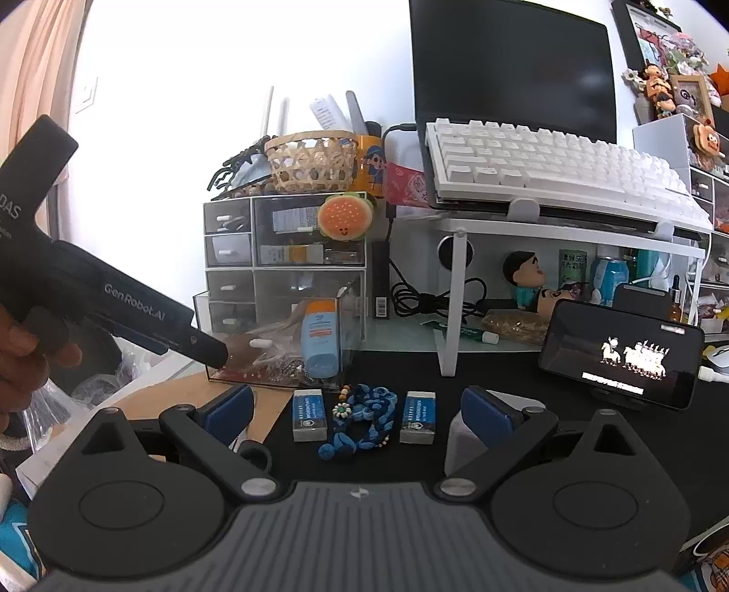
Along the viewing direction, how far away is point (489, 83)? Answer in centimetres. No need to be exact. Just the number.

40

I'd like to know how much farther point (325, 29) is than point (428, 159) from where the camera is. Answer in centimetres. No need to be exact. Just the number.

11

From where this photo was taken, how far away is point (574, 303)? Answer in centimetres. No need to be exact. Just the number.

29

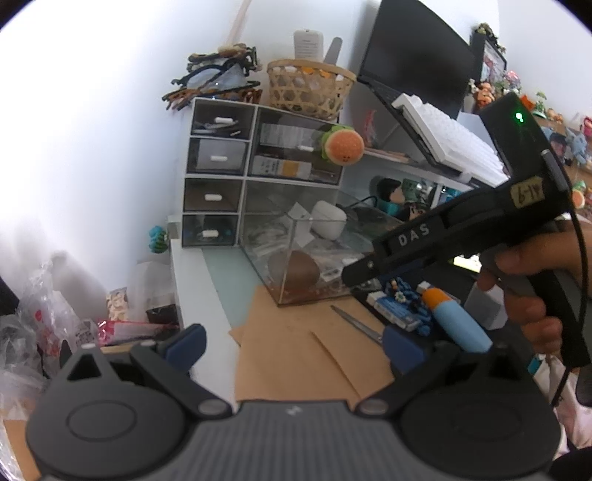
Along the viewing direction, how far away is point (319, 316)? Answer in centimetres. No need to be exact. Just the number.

26

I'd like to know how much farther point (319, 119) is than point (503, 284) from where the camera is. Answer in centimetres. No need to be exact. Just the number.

17

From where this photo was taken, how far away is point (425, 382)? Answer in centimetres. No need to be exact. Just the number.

7

